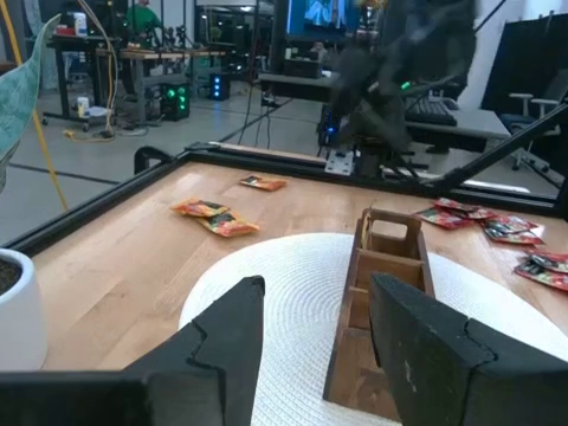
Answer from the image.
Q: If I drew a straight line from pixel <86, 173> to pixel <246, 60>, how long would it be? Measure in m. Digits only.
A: 2.42
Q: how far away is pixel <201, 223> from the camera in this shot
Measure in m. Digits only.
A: 0.54
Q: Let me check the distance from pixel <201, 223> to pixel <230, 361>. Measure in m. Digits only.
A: 0.48
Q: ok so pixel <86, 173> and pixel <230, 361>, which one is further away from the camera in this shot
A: pixel <86, 173>
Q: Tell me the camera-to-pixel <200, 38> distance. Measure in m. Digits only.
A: 4.15
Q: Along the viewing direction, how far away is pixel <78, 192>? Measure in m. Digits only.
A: 2.29
